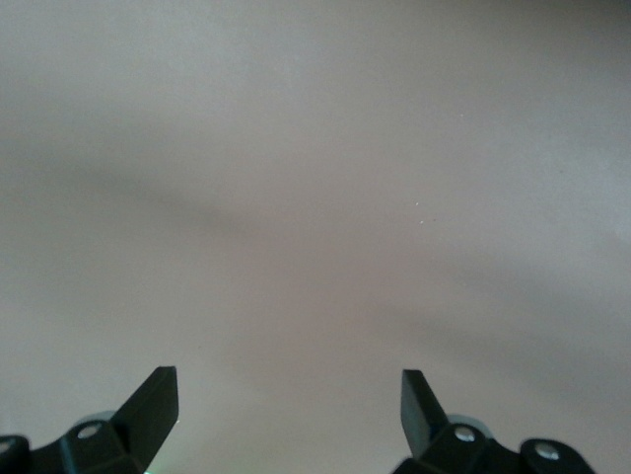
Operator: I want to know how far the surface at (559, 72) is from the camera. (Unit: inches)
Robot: Estimated at 16.2 inches.
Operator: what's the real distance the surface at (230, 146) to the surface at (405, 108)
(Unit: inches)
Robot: About 8.6 inches, straight-line.
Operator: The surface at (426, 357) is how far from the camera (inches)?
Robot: The camera is 20.1 inches from the surface at (426, 357).
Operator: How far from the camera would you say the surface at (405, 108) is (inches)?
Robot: That's 17.4 inches.
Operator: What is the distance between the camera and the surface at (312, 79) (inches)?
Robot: 17.6 inches, roughly.
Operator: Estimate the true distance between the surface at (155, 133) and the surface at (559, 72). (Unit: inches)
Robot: Straight line: 19.0 inches.
